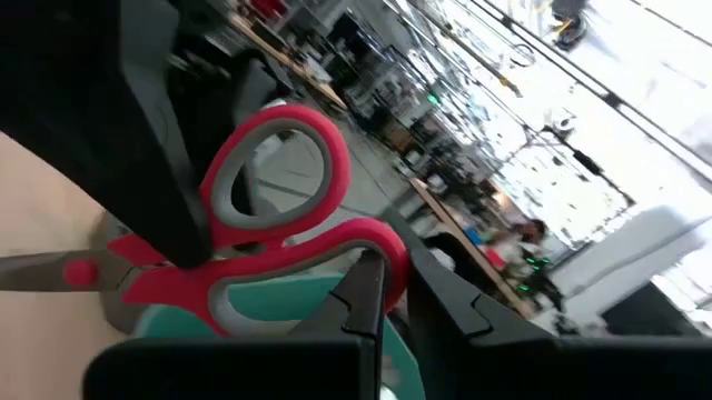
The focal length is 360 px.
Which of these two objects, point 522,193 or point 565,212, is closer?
point 565,212

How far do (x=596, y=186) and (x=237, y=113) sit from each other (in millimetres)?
3944

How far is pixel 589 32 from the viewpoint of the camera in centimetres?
359.5

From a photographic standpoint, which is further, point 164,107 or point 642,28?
point 642,28

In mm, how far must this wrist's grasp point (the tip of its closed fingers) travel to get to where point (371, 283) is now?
31

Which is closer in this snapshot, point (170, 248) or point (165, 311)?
point (170, 248)

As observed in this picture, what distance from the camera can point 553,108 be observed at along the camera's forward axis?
3976 millimetres

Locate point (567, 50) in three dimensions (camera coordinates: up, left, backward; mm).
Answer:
(1598, -2205, -3728)

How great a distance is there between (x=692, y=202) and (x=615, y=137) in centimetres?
90.2

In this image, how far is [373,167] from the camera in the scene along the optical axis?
5070mm

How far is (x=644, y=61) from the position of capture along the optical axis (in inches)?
131.65

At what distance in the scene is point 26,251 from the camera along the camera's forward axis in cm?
28.4

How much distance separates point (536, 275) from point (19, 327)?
2814 mm

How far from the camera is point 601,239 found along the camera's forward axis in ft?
11.94

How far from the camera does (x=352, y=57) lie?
16.799 ft

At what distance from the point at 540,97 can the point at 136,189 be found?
466.8 cm

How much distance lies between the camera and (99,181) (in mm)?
102

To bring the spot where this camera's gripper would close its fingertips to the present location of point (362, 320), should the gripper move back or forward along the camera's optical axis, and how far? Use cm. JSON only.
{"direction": "back", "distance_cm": 4.6}

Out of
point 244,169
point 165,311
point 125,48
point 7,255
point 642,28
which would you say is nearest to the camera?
point 125,48

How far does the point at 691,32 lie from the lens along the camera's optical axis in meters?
2.98

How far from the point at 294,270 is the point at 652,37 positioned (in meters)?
4.37

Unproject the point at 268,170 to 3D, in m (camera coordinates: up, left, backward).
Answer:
(0.265, 0.737, -2.965)

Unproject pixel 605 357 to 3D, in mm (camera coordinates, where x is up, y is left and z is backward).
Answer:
(-15, -24, -34)

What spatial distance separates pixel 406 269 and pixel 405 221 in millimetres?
2670

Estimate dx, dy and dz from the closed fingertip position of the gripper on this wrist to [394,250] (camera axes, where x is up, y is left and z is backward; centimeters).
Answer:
(0.5, 0.0, 0.7)

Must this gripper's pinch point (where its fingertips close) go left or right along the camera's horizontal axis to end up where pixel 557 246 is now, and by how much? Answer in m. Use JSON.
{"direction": "right", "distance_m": 1.931}

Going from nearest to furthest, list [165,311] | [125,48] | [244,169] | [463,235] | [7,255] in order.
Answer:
[125,48] < [244,169] < [165,311] < [7,255] < [463,235]
